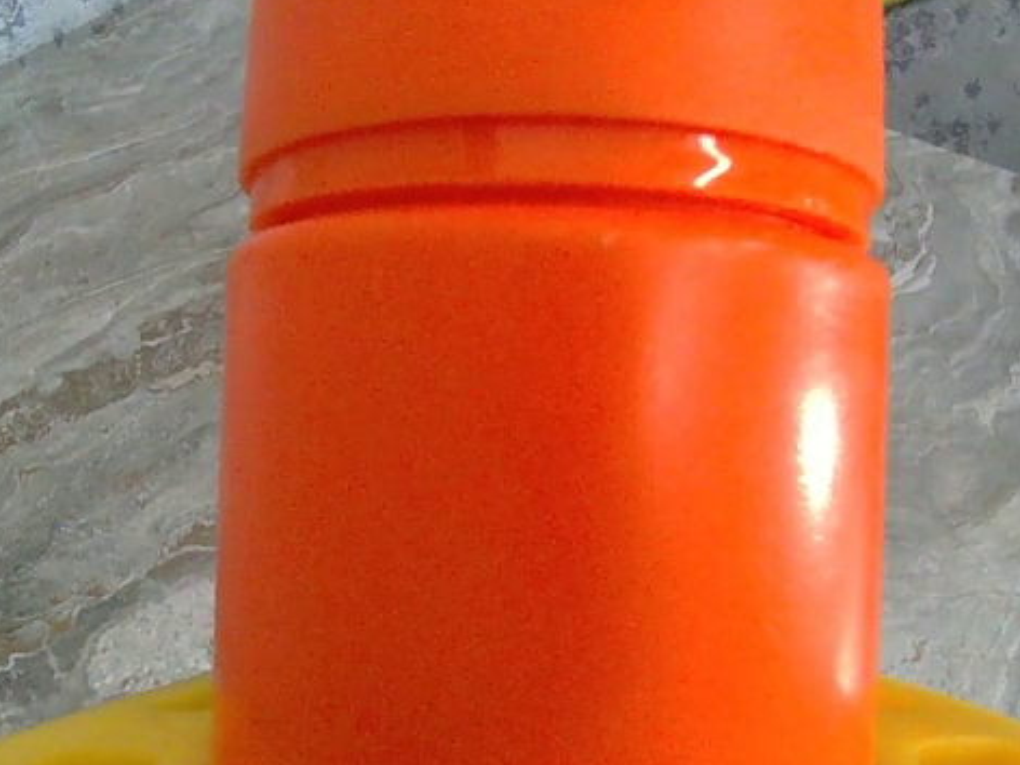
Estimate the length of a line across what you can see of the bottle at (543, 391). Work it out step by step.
True span: about 4.8 cm
Opposite edges: (227, 380), (885, 404)
Apparent span = sqrt((885 - 227)^2 + (404 - 380)^2) = 658 px
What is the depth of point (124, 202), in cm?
43.6
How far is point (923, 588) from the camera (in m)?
0.339
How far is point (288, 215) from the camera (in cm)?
6.1
